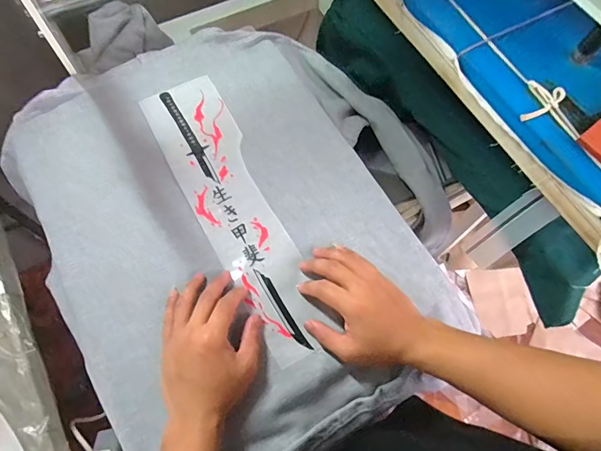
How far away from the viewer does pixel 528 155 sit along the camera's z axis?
0.471 metres

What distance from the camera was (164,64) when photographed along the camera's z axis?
618 millimetres

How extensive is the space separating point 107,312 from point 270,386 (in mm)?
206

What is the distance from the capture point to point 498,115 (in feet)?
1.588

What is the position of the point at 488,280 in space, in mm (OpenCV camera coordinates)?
(621, 181, 1348)

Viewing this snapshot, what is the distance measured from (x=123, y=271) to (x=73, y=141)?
0.209m

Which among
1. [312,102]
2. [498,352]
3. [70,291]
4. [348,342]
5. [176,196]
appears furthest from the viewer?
[312,102]

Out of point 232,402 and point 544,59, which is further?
point 544,59

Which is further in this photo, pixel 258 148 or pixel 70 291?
pixel 258 148

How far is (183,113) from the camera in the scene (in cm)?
58.3

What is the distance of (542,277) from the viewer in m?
0.554

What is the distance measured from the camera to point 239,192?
0.538m

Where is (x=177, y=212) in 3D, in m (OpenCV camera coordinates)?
(-0.159, -0.016, 0.527)

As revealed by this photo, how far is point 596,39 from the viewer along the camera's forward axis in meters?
0.466

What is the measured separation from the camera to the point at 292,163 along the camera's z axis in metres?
0.565

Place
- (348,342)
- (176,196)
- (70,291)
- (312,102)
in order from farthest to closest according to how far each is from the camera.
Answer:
1. (312,102)
2. (176,196)
3. (70,291)
4. (348,342)

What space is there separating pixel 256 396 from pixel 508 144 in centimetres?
41.2

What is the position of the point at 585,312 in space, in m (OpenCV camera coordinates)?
(0.955, 0.291, 1.365)

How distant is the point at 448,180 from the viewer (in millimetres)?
655

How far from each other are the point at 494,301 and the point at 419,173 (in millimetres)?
926

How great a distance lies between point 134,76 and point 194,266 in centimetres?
31.7

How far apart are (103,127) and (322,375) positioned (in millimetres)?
443
